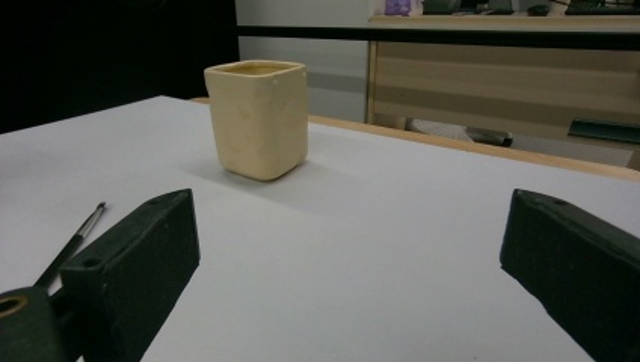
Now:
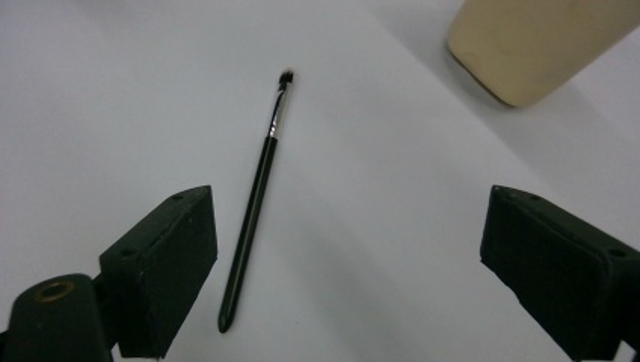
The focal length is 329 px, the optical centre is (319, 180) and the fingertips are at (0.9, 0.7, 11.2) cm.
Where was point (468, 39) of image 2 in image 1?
[224, 155]
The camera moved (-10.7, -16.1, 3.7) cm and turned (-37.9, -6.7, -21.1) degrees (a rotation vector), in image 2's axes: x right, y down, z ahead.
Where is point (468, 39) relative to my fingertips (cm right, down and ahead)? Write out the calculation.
In image 1: (224, 155)
Lens distortion: small
Corrected for the turn = (224, 155) rotated by (37.9, 6.7, 21.1) degrees = (308, -151)
Parallax in y = -151 - 39 = -190 px
Pixels from centre = -151 - 180 = -331 px
Depth = (focal length * move down - pixels from centre * move ahead) / parallax = (329 * (-16.1) - (-331) * 3.7) / (-190) = (-5296.9 - (-1224.7)) / (-190) = -4072.2 / (-190) = 21.4 cm
Right of the camera = (x - centre x) * depth / focal length = (468 - 319) * 21.4 / 329 = 9.7 cm
Down from the camera = (y - centre y) * depth / focal length = (39 - 180) * 21.4 / 329 = -9.2 cm
Offset = (right, down, depth) - fingertips = (9.7, -9.2, 21.4) - (0.9, 0.7, 11.2) = (8.8, -9.9, 10.2) cm
Between the fingers? no
